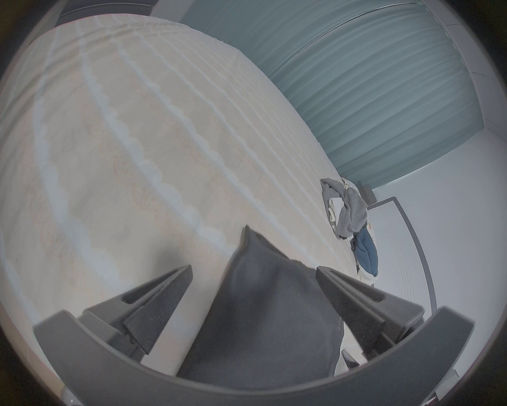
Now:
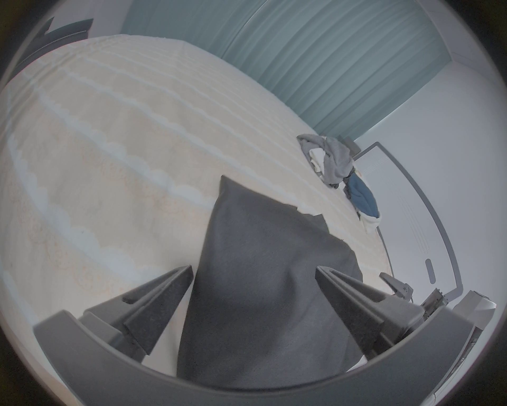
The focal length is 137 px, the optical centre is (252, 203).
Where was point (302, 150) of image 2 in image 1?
[322, 196]
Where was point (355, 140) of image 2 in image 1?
[373, 189]
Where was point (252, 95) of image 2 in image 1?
[290, 127]
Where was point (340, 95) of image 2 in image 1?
[371, 143]
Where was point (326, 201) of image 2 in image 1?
[331, 253]
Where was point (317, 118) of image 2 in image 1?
[343, 160]
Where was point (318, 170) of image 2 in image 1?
[332, 219]
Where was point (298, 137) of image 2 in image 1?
[322, 180]
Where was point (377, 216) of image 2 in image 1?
[375, 274]
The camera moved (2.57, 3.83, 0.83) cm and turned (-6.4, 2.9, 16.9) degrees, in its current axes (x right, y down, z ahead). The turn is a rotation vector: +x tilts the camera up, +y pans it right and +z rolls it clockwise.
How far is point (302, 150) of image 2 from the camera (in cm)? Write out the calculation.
Match in image 1: (322, 196)
Lens distortion: too large to triangulate
Depth ≈ 42.7 cm
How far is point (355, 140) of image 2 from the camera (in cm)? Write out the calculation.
Match in image 1: (373, 189)
Lens distortion: too large to triangulate
Depth ≈ 134.0 cm
